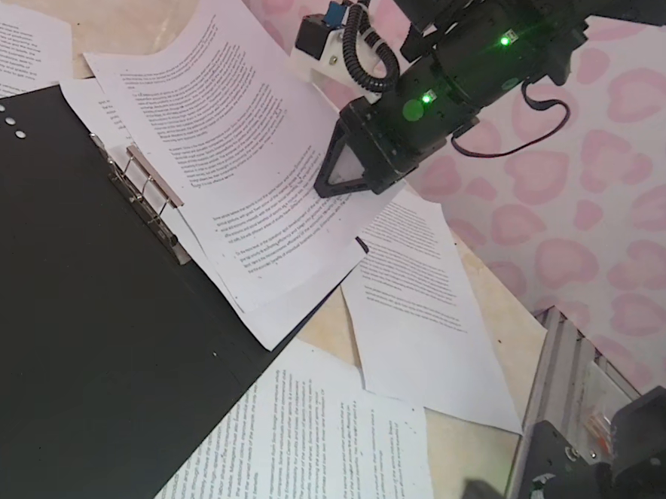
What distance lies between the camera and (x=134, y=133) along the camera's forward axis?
0.453 metres

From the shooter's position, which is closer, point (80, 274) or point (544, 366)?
point (80, 274)

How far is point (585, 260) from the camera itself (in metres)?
0.768

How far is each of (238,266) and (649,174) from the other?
524 mm

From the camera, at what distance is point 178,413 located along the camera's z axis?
340mm

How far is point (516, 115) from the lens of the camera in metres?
0.729

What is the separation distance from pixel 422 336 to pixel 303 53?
0.298m

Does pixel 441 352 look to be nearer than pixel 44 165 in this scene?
No

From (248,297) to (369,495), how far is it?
169mm

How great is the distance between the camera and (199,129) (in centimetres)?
51.8

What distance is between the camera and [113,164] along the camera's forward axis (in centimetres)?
41.3

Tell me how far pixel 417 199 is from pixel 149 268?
438 mm

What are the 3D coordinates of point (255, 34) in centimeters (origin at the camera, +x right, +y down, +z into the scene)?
(-9.3, -23.8, 58.2)

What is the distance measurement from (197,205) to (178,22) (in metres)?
0.292

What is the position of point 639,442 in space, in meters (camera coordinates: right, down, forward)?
(0.216, 0.131, 0.448)

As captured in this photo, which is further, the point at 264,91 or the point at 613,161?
the point at 613,161

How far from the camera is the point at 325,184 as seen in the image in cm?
47.7

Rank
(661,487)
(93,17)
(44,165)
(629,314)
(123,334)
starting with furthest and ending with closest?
(629,314) → (93,17) → (661,487) → (44,165) → (123,334)

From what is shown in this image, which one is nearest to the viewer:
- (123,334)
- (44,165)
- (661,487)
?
(123,334)

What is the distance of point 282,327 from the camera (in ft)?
1.456

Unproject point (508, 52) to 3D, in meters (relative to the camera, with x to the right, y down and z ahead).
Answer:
(0.107, -0.119, 0.354)

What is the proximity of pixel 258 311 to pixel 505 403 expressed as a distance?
0.301 metres

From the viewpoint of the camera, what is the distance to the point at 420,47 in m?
0.392
